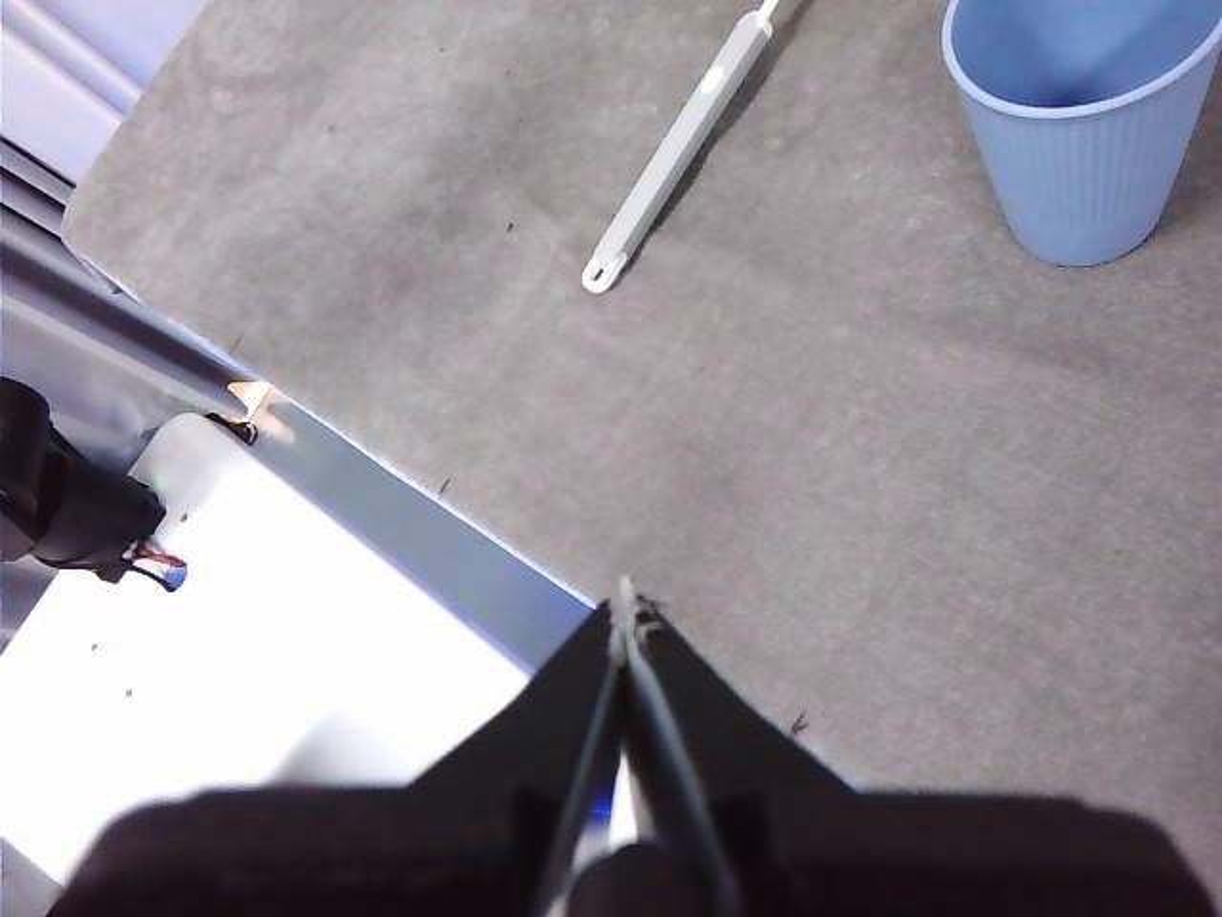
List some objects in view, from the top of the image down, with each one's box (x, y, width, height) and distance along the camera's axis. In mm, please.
- blue plastic cup: [943, 0, 279, 266]; 254 mm
- white utensil handle: [582, 11, 191, 283]; 442 mm

